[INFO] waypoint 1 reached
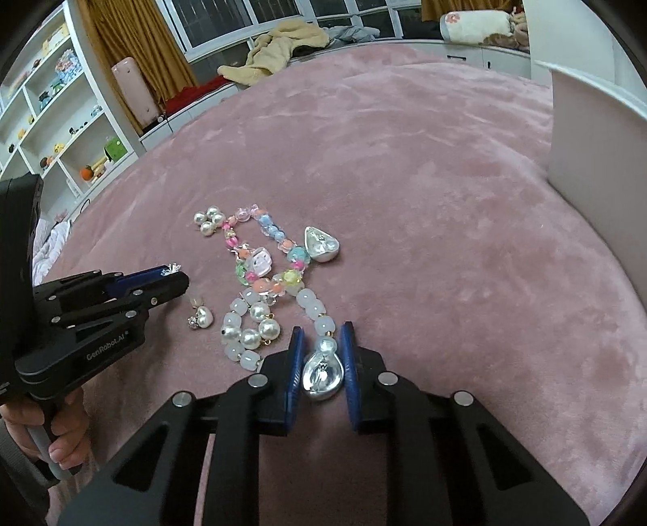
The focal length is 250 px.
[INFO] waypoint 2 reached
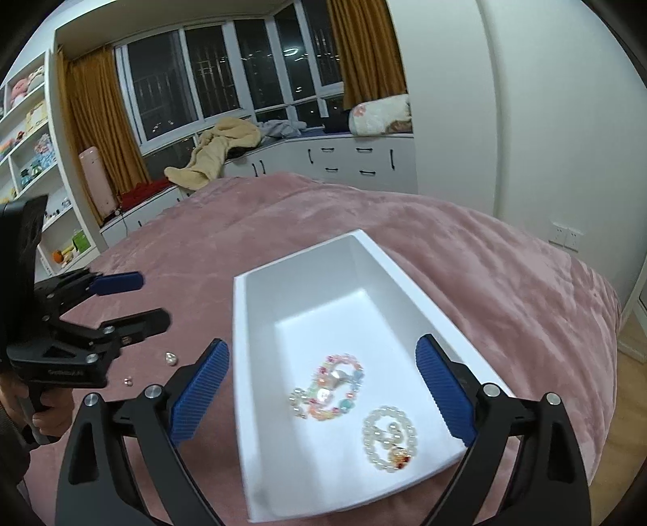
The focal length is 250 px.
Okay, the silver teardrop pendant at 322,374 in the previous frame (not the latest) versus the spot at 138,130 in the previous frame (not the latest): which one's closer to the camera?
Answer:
silver teardrop pendant at 322,374 in the previous frame (not the latest)
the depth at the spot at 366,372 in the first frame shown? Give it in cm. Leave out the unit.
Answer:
8.2
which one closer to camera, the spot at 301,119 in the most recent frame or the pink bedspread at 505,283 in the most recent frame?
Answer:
pink bedspread at 505,283 in the most recent frame
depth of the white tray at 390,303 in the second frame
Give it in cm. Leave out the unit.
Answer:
27.5
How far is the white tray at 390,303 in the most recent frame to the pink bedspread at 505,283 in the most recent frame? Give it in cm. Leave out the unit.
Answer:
18.4
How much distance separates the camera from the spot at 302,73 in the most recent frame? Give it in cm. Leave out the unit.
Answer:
212.2
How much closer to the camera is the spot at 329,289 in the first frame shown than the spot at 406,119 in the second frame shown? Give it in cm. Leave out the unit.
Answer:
105.0
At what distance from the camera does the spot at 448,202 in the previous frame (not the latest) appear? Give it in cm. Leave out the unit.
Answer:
13.3
